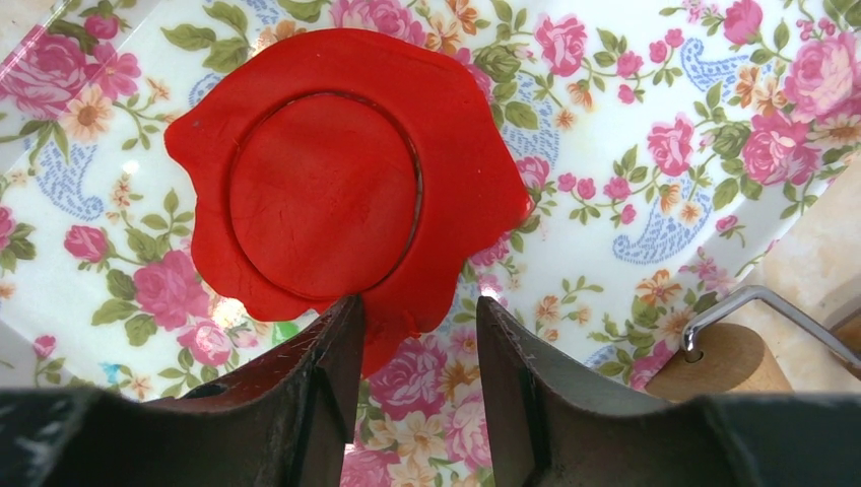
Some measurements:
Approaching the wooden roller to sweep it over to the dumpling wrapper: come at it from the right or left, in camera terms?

Right

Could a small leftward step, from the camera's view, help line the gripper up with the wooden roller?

No

